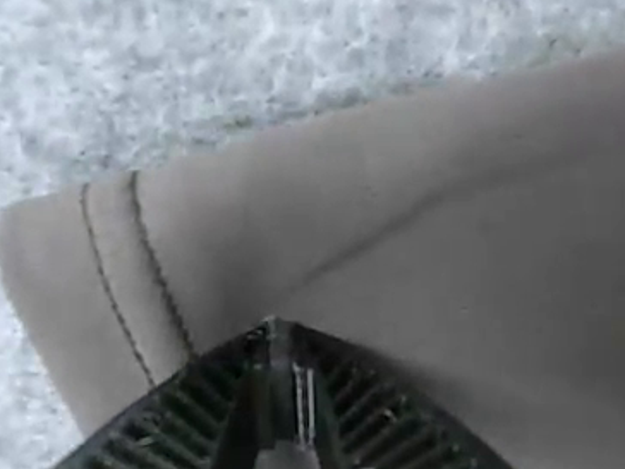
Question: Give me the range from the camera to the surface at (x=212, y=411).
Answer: It's roughly 4.0 inches from the lens.

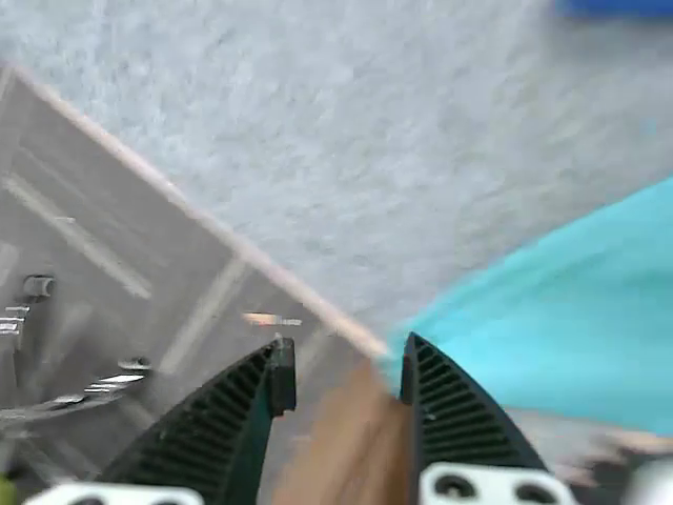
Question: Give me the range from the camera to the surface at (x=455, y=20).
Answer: It's roughly 7.7 inches from the lens.

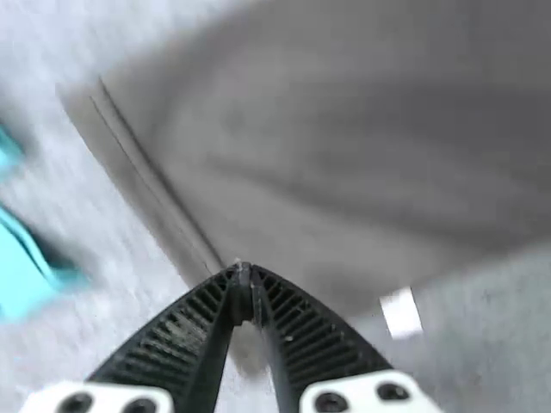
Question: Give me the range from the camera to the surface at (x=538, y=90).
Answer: It's roughly 6.6 inches from the lens.

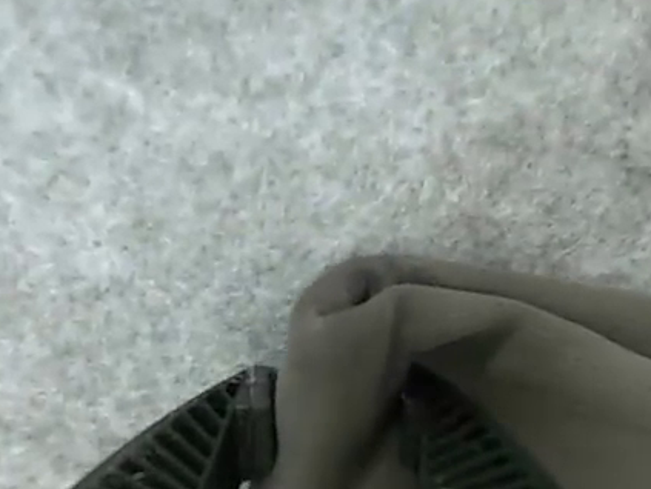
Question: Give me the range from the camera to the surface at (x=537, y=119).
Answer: It's roughly 4.5 inches from the lens.

